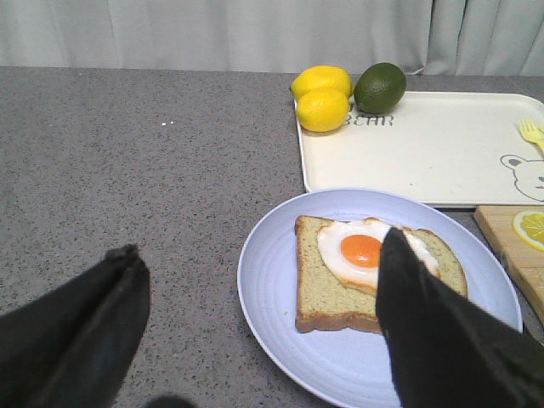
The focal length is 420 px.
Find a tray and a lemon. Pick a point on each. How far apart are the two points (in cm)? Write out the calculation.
Tray: pixel (448, 149), depth ≈ 55.2 cm
Lemon: pixel (321, 108), depth ≈ 54.1 cm
Gap across the image ≈ 17.6 cm
Depth gap = 55.2 − 54.1 = 1.1 cm
Distance = √(gap across the image² + depth gap²) = √(17.6² + 1.1²) = 17.6 cm
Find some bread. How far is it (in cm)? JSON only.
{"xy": [329, 305], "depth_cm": 32.9}
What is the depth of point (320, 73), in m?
0.587
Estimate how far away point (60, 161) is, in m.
0.506
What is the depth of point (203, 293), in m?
0.365
